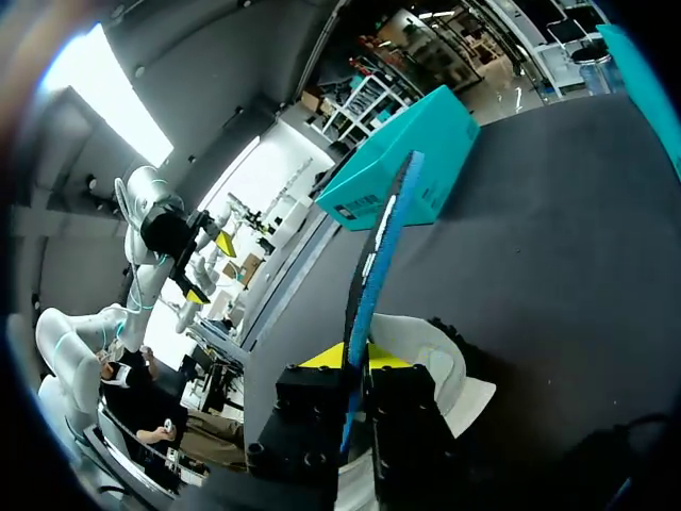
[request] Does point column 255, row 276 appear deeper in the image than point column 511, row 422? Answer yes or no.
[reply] Yes.
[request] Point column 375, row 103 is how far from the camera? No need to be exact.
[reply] Roughly 2.9 m.
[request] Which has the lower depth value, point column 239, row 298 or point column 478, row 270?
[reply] Point column 478, row 270 sits closer.
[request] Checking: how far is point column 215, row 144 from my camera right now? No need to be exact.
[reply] I'd estimate 3.6 m.
